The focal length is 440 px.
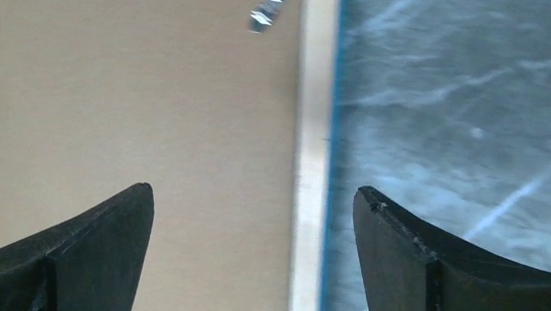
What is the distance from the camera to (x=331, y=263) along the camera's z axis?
239mm

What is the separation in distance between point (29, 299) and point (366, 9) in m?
0.180

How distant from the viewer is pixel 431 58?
0.200 metres

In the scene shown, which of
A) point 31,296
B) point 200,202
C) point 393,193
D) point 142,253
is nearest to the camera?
point 31,296

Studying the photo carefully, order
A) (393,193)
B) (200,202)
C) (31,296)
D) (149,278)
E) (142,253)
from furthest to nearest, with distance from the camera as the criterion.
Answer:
(149,278) → (200,202) → (393,193) → (142,253) → (31,296)

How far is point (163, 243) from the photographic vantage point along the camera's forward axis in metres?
0.255

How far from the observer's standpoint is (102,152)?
0.252 m

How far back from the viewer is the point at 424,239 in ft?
0.309

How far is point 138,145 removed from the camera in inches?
9.60

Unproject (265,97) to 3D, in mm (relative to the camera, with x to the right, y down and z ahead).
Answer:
(-5, -29, 216)

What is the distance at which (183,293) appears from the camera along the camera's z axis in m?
0.260

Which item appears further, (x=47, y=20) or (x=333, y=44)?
(x=47, y=20)

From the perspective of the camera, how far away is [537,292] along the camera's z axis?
0.049 metres

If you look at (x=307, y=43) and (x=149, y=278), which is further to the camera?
(x=149, y=278)

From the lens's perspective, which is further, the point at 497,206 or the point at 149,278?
the point at 149,278

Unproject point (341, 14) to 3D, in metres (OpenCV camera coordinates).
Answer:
(0.031, -0.067, 0.206)

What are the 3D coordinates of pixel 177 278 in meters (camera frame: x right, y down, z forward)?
(-0.058, 0.072, 0.258)

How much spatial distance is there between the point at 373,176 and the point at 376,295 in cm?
10.6

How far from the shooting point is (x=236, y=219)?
237 millimetres

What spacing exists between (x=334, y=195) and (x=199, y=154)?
0.075 metres

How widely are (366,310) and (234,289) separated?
0.241ft

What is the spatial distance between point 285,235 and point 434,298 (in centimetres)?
15.6

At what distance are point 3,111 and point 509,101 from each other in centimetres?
28.4
